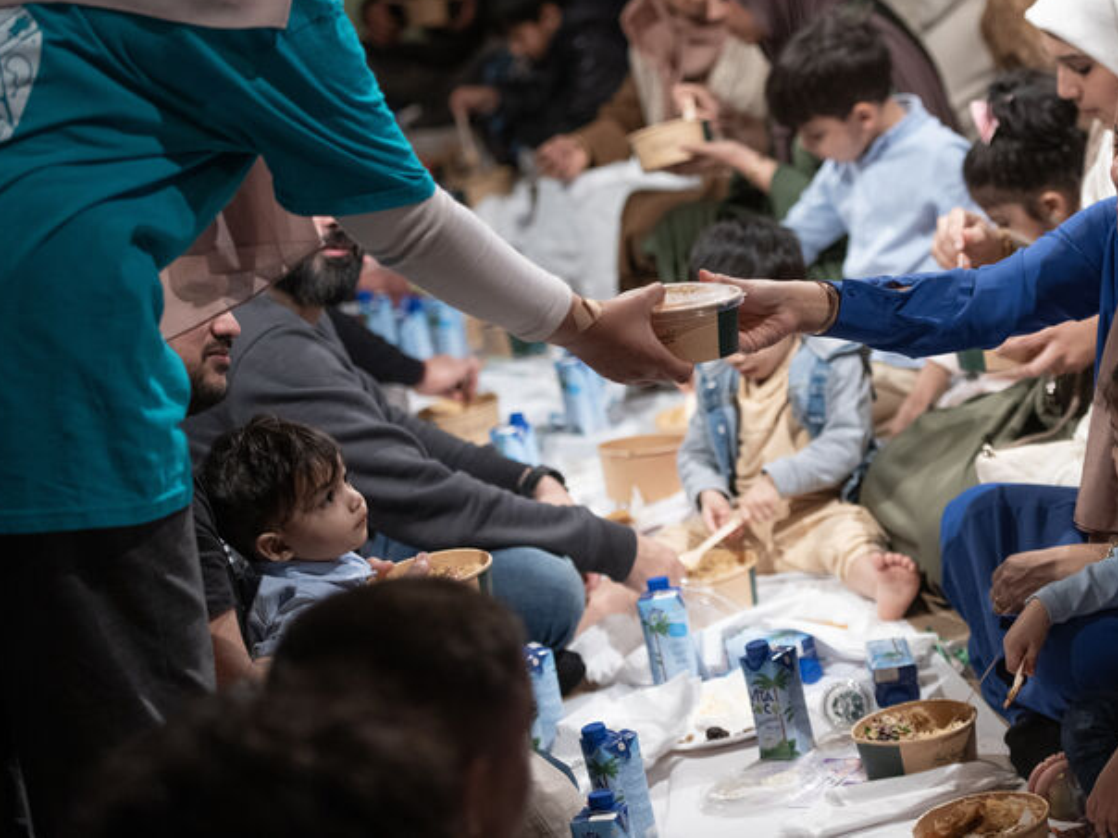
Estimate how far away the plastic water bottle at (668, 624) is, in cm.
318.4
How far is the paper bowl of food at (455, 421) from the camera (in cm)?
466.0
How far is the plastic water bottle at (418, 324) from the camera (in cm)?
569.9
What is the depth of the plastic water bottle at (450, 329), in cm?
568.4
